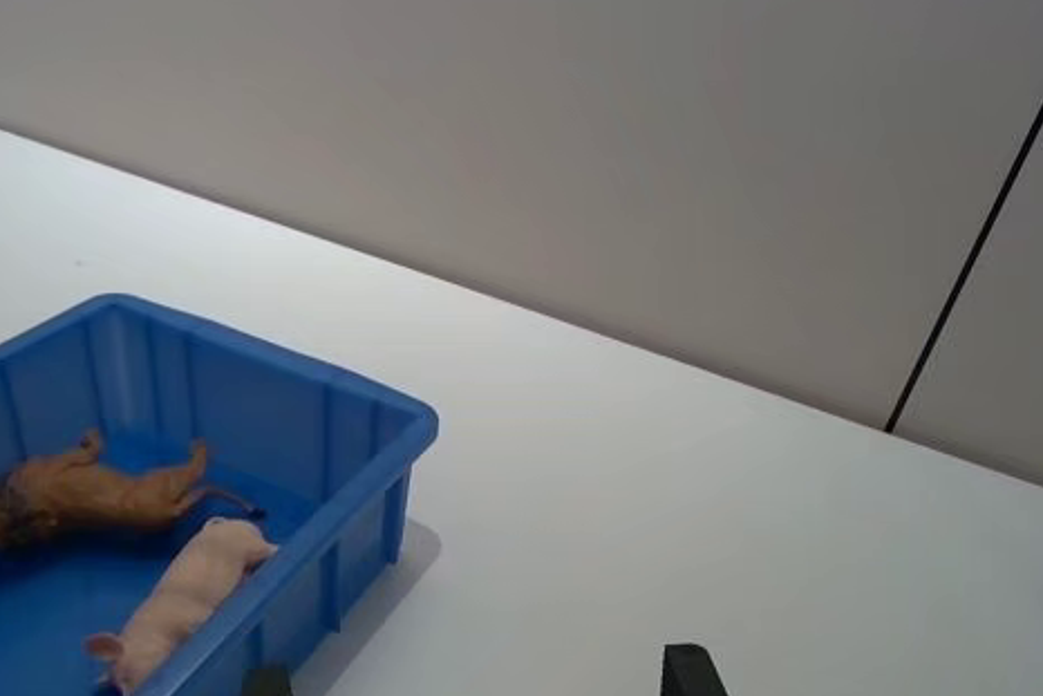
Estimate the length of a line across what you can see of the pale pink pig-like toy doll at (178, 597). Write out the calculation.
Physical span: about 7.8 cm
Edges: (109, 666), (252, 524)
Span in pixels = sqrt((252 - 109)^2 + (666 - 524)^2) = 202 px
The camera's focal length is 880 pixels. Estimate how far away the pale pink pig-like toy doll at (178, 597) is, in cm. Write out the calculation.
Depth = focal length * physical span / span in pixels = 880 * 7.8 / 202 = 34.0 cm
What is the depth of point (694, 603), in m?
0.393
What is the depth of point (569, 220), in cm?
56.6
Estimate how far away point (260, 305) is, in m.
0.563
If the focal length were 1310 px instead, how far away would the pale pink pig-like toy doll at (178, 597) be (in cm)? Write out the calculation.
Depth = focal length * physical span / span in pixels = 1310 * 7.8 / 202 = 50.6 cm
